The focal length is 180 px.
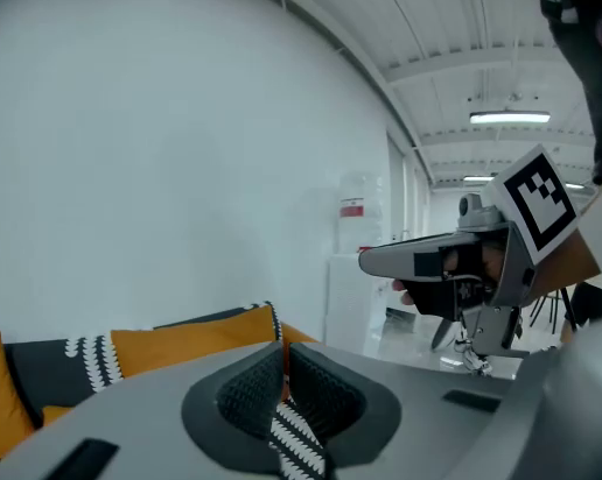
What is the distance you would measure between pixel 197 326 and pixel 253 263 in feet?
1.134

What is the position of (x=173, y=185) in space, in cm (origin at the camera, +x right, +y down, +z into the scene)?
(-42.3, -19.3, 49.5)

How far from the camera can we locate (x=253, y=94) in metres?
0.697

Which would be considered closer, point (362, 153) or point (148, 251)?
point (148, 251)

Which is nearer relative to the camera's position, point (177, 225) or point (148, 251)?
point (148, 251)

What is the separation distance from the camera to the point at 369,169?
1.545 meters

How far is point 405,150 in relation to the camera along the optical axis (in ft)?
10.124

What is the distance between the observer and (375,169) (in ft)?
5.409

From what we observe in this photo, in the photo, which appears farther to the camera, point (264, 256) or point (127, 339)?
point (264, 256)

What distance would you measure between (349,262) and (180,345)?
86.5 centimetres

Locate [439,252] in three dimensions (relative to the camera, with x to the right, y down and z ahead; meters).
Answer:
(0.103, 0.007, 0.114)

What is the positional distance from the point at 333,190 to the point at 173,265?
979 mm

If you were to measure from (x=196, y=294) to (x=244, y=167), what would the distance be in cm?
54.0

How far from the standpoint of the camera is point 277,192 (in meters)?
0.810

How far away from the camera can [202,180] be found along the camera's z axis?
0.566 meters

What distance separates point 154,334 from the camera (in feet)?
1.139

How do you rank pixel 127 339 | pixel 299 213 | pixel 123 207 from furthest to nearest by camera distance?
pixel 299 213, pixel 123 207, pixel 127 339

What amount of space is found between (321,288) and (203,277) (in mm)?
711

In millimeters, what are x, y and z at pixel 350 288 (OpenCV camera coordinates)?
(283, 269, 954)

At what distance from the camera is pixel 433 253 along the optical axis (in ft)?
0.384

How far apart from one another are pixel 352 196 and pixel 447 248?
0.913 m

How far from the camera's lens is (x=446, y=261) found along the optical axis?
117 millimetres

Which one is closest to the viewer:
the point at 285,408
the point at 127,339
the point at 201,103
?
the point at 127,339
